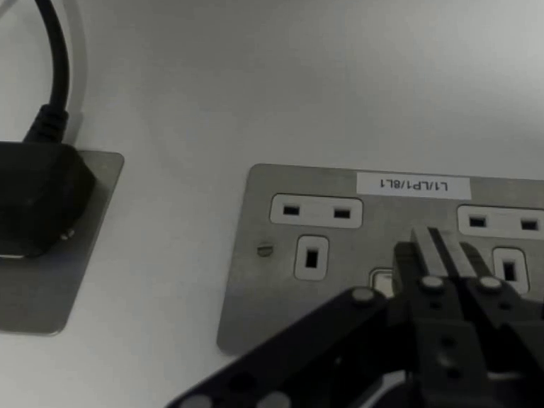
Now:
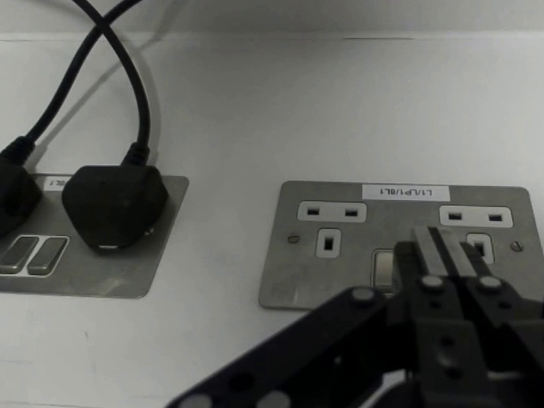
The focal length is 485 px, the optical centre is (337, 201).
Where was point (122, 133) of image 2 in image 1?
[35, 84]
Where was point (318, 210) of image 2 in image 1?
[298, 209]
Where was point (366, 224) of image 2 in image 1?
[362, 230]
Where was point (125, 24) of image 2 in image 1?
out of view
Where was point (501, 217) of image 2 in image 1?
[536, 225]
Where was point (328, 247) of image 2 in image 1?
[311, 264]
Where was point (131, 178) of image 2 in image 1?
[35, 163]
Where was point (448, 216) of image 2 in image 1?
[469, 221]
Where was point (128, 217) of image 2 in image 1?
[32, 221]
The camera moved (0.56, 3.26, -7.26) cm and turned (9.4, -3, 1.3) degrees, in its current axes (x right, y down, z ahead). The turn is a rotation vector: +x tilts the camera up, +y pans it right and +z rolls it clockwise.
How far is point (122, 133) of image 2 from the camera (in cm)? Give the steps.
Same point in image 1: (35, 84)
Lens distortion: small
With the camera's turn undone = (35, 84) rotated by (-9.4, 3, -1.3) degrees = (74, 174)
Disparity in x = 74 − 122 = -48 px
Pixels from centre = 74 − 337 = -263 px
Depth = (focal length × move right − pixels from centre × move ahead) ÷ disparity = (485 × 0.56 − (-263) × (-7.26)) ÷ (-48) = (271.6 − 1909.38) ÷ (-48) = -1637.78 ÷ (-48) = 34.1 cm
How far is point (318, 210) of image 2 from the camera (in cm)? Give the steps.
Same point in image 1: (298, 209)
Lens distortion: small
With the camera's turn undone = (298, 209) rotated by (-9.4, 3, -1.3) degrees = (324, 290)
Disparity in y = 290 − 210 = 80 px
Pixels from centre = 290 − 201 = 89 px
Depth = (focal length × move down − pixels from centre × move ahead) ÷ disparity = (485 × 3.26 − 89 × (-7.26)) ÷ 80 = (1581.1 − (-646.14)) ÷ 80 = 2227.24 ÷ 80 = 27.8 cm
